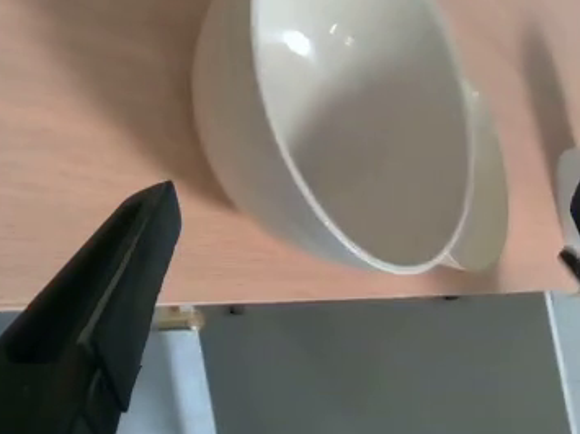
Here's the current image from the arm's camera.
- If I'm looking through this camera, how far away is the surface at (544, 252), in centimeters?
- Around 49.3 centimeters.
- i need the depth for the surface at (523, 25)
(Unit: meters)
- I'd say 0.578 meters.
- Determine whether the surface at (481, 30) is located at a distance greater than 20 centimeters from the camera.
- Yes
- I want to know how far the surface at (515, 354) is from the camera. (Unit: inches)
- It's 23.5 inches away.
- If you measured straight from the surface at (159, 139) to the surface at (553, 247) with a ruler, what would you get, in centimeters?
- Around 45.3 centimeters.
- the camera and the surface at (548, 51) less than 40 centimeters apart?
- No
